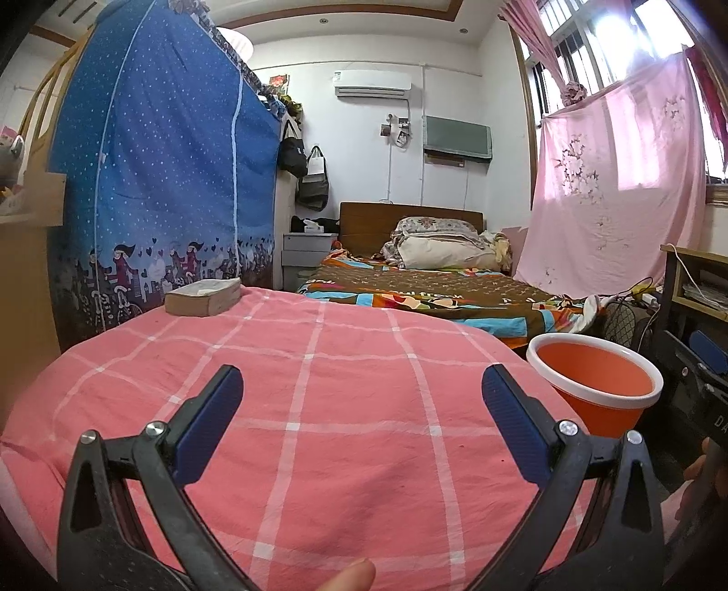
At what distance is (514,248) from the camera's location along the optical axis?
2034 mm

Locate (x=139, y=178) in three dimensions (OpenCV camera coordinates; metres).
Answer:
(-0.663, -0.337, 0.601)

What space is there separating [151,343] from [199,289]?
155mm

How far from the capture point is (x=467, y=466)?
5.97 inches

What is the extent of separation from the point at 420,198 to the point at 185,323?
264.6 centimetres

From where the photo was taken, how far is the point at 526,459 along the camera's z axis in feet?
0.207

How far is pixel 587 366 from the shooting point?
414mm

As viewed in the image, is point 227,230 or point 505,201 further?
point 505,201

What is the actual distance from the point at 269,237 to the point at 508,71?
8.525ft

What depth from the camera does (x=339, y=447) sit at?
166 millimetres

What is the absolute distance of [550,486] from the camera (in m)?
0.041

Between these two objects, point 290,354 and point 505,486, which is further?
point 290,354

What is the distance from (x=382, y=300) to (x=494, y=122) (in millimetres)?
2622

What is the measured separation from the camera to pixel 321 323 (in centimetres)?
37.5

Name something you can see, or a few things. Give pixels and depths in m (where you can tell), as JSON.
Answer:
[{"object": "tan tissue pack", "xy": [203, 297], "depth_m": 0.371}, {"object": "blue fabric wardrobe", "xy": [159, 182], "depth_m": 0.693}, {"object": "pink checked cloth", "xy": [319, 386], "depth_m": 0.232}, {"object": "pink sheet", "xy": [614, 191]}, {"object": "colourful blanket", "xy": [432, 291]}]

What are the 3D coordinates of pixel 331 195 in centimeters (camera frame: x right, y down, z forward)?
(-26.8, -94.7, 267.4)

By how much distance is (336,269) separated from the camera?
178.5cm

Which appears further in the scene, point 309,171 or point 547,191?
point 309,171
